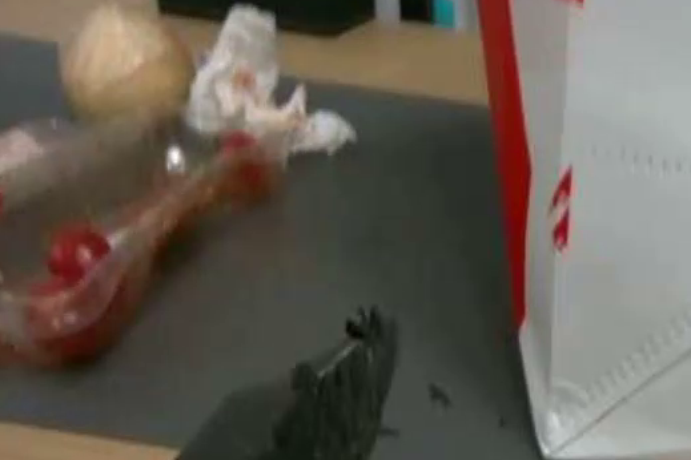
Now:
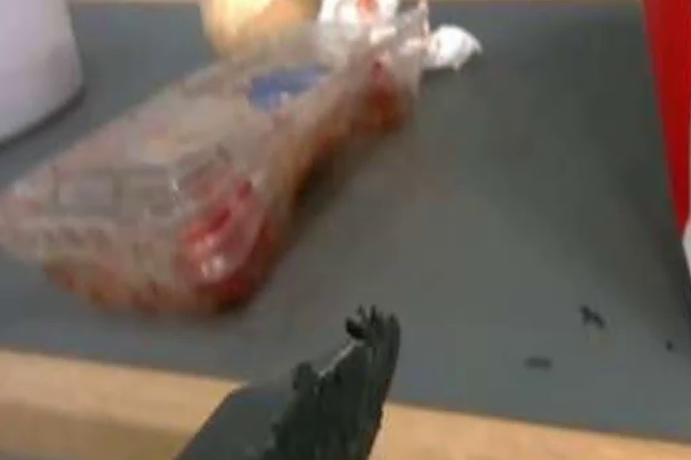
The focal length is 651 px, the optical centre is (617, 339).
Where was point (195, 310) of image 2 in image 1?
[39, 363]
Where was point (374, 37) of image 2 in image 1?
[249, 118]
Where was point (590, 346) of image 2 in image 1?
[434, 419]
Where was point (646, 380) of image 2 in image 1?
[480, 451]
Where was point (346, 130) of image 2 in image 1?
[214, 202]
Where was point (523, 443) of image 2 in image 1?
out of view
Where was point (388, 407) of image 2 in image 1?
out of view
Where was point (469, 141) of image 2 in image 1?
[336, 225]
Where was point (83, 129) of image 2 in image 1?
out of view
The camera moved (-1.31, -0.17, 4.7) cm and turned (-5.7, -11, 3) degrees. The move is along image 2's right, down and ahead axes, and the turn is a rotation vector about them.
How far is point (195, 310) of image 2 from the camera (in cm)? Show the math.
Match in image 1: (39, 363)
Lens distortion: small
Corrected for the turn = (39, 363) rotated by (5.7, 11, -3) degrees = (232, 322)
Disparity in x = 232 - 195 = 37 px
Pixels from centre = 232 - 617 = -385 px
Depth = (focal length * move right - pixels from centre * move ahead) / disparity = (651 * (-1.31) - (-385) * 4.7) / 37 = (-852.81 - (-1809.5)) / 37 = 956.69 / 37 = 25.9 cm
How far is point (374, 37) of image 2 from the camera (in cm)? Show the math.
Match in image 1: (249, 118)
Lens distortion: small, but non-square pixels can throw off triangulation
Depth ≈ 39.1 cm
